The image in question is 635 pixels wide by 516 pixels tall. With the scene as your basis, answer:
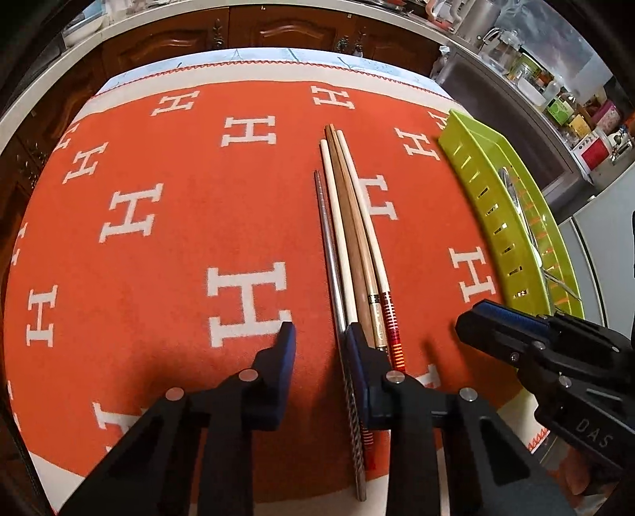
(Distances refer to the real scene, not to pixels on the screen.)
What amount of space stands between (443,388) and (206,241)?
0.181 metres

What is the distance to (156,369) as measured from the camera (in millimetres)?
105

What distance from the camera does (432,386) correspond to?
133 millimetres

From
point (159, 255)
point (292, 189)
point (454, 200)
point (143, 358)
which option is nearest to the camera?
point (143, 358)

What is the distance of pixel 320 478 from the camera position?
0.328ft

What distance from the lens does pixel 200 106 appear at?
0.616 ft

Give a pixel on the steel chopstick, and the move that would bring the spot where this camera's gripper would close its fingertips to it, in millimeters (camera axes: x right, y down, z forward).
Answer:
(330, 246), offset (9, -48, 21)

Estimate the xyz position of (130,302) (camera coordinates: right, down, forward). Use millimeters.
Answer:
(-112, 20, 114)

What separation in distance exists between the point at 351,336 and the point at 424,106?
0.356 metres

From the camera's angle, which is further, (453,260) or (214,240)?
(453,260)

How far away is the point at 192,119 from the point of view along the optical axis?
7.04 inches

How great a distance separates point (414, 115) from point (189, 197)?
11.34 inches

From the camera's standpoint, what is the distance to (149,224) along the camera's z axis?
0.134 metres

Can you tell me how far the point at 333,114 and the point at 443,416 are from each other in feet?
0.849

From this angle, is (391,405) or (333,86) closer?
(391,405)

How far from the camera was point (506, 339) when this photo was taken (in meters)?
0.089

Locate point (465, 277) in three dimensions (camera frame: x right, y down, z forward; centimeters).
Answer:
(12.0, 0.7, 17.1)

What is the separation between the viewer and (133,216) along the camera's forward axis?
0.134 meters

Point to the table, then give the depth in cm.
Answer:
(139,199), 13.9 cm
